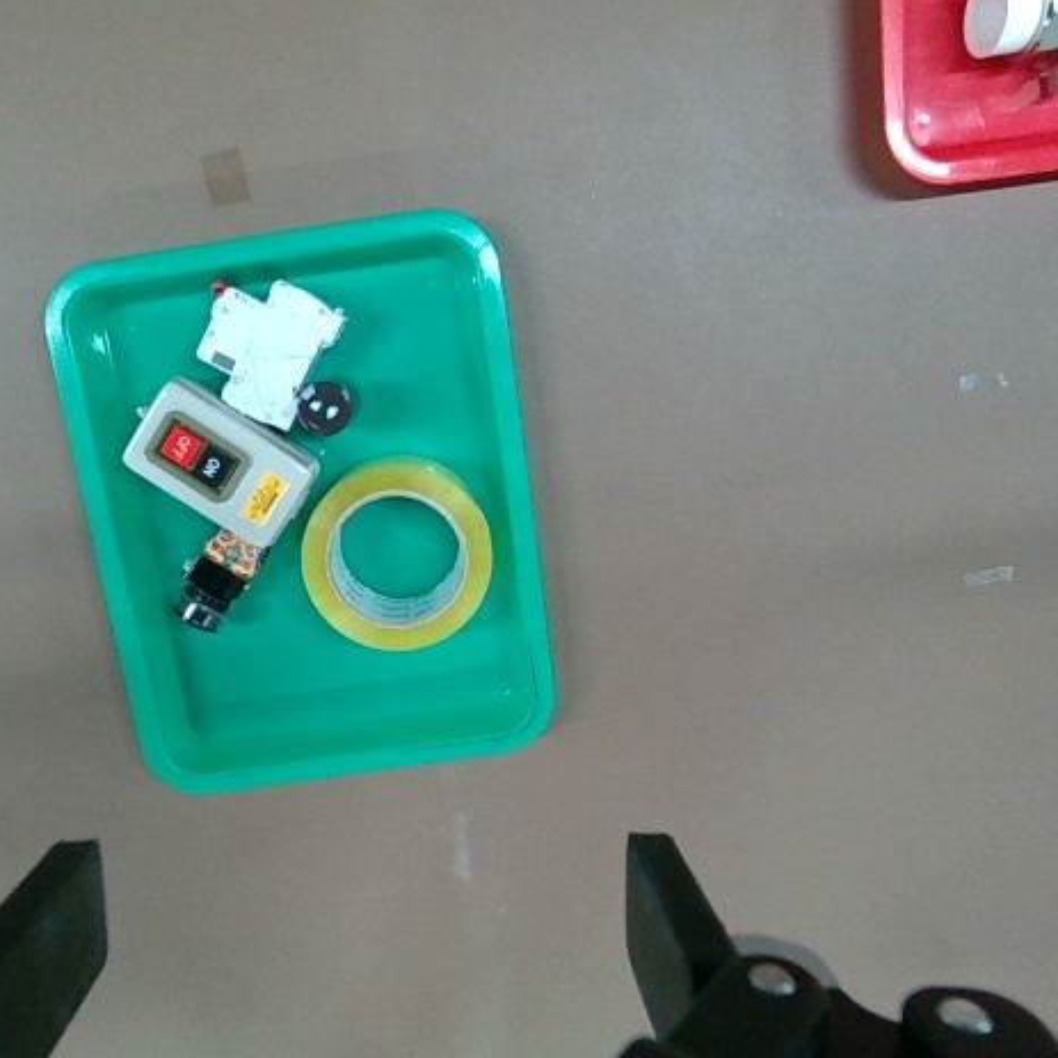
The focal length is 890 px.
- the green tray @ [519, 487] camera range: 52.7 centimeters
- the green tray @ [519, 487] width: 26.4 centimeters
